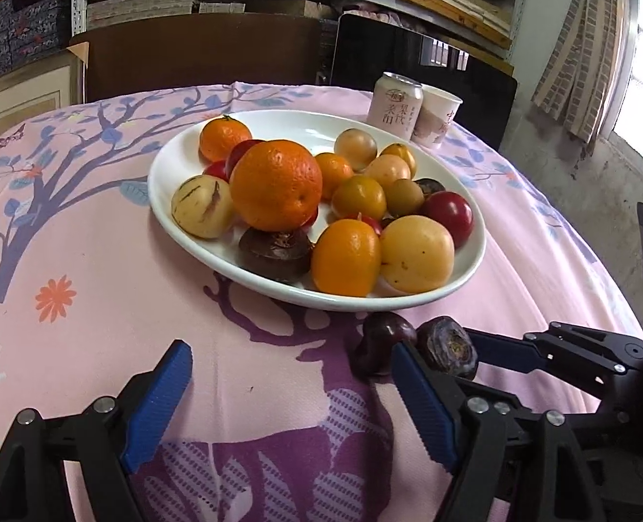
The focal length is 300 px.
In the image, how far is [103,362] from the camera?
115mm

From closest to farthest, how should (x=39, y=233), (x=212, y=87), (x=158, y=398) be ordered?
1. (x=158, y=398)
2. (x=39, y=233)
3. (x=212, y=87)

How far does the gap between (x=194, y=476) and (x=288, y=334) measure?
0.086 meters

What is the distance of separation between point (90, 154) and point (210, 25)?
841 mm

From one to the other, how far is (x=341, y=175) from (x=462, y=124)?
128.6cm

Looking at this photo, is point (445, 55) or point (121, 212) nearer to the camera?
point (121, 212)

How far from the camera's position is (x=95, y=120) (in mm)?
289

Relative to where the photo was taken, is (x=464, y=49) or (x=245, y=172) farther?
(x=464, y=49)

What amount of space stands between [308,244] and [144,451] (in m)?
0.125

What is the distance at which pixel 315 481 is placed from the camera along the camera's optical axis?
10.4cm

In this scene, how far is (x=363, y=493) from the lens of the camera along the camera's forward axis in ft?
0.339

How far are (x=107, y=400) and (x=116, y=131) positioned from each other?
34.1 centimetres

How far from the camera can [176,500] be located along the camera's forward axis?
0.084 metres

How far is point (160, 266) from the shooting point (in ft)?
0.536

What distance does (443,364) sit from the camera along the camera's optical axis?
0.443 ft

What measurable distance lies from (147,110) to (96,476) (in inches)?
16.64

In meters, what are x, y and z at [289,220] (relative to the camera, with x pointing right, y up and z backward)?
(-0.016, 0.020, -0.146)

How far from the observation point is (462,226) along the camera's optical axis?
0.623 ft

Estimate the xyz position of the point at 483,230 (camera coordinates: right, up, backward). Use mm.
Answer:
(121, 23, -199)

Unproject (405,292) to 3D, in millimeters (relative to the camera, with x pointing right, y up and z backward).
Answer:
(45, -17, -157)

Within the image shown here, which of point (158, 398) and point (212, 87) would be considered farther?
point (212, 87)

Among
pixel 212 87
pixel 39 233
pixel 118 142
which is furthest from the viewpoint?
pixel 212 87

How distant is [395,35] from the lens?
0.840 m
